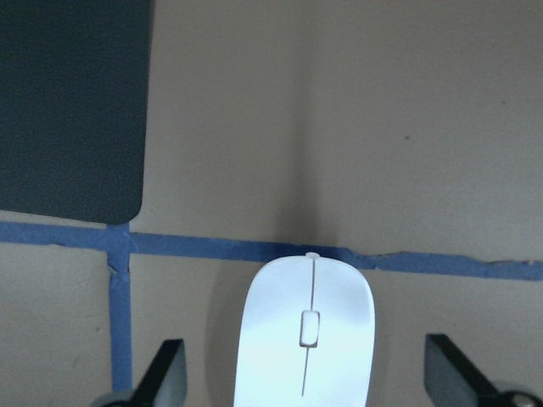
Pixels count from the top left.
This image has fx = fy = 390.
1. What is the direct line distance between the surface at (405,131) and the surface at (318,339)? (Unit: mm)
Somewhere around 90 mm.
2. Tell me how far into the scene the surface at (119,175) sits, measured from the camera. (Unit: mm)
Roughly 163 mm from the viewpoint.
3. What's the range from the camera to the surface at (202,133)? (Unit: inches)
Close to 6 in.
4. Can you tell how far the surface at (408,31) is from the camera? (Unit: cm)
Looks like 15 cm.
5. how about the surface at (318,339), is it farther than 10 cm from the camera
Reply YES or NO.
YES.
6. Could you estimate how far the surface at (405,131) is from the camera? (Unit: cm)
The depth is 16 cm.
